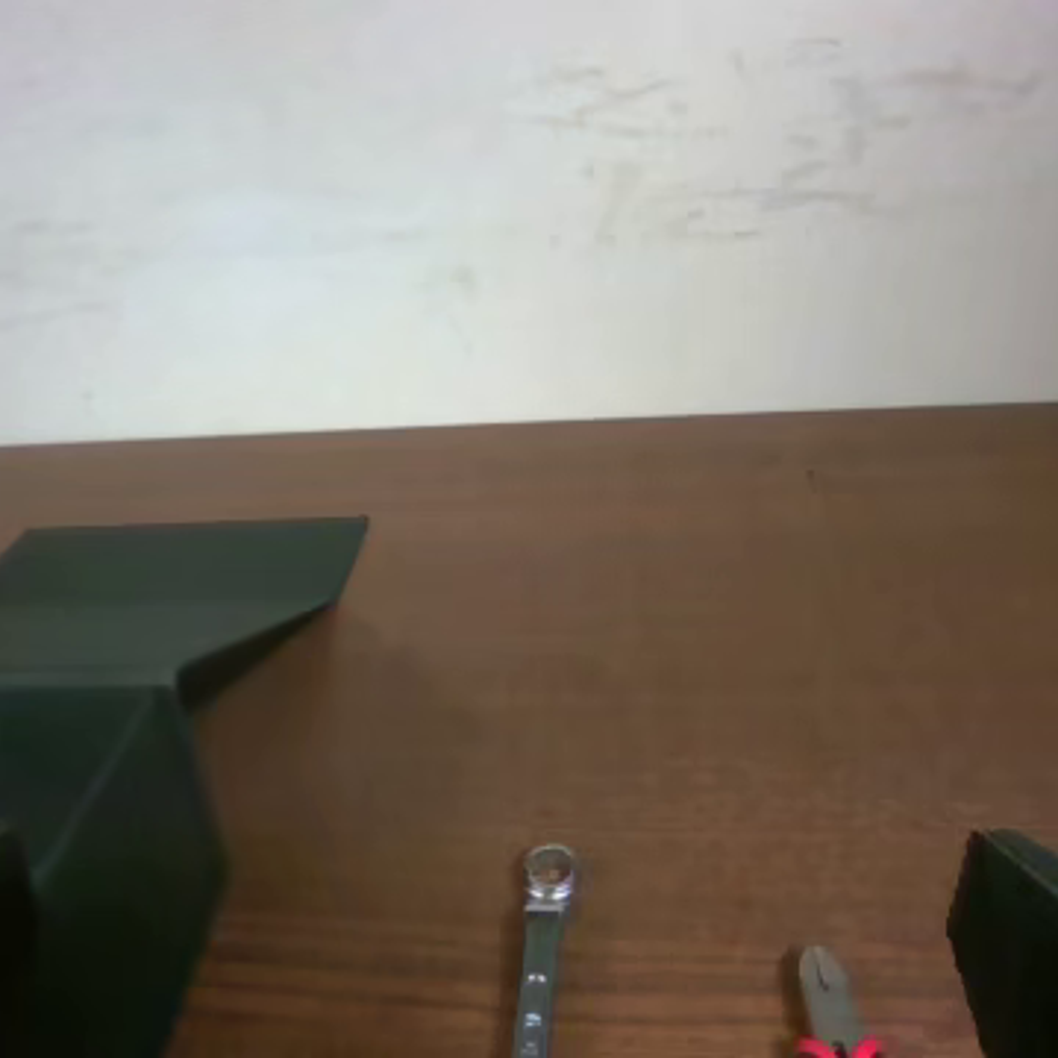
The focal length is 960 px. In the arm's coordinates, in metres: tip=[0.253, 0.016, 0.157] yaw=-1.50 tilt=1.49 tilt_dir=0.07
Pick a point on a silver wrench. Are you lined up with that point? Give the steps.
Silver wrench: pixel (548, 862)
Spot straight below the gripper: below the image
Gap right in the image ≈ 0.004 m
Gap up in the image ≈ 0.166 m
Image right, in the arm's axes = (cos(yaw), sin(yaw)) = (cos(-1.50), sin(-1.50)) = (0.071, -0.997)
Image up, in the arm's axes = (-sin(yaw), cos(yaw)) = (0.997, 0.071)
Move = gap right × image right + gap up × image up = 0.004 × (0.071, -0.997) + 0.166 × (0.997, 0.071) = (0.166, 0.008) m
Goal = tip + move = (0.253, 0.016) + (0.166, 0.008) = (0.419, 0.024) m
Length of the move = √(0.166² + 0.008²) = 0.166 m
Lined up (within 0.02 m)? 0.166 ≥ 0.02, so no
